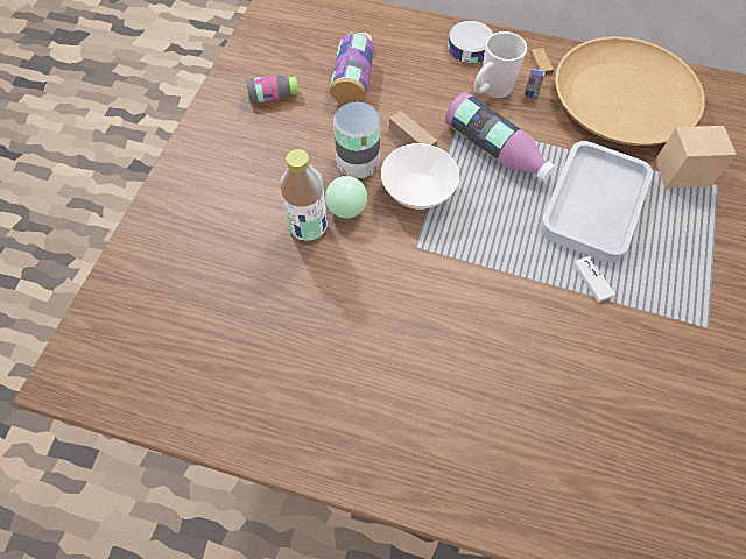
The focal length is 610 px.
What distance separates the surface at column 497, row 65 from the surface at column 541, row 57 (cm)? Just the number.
15.6
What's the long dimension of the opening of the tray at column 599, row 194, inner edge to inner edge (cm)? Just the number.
18.6
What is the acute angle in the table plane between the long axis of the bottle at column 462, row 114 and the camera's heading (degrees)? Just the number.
45
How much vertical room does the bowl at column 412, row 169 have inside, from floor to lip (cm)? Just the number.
4.3
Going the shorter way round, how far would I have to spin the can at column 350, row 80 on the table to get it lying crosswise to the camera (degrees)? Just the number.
83
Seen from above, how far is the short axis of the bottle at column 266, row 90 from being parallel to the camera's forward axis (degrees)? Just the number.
11
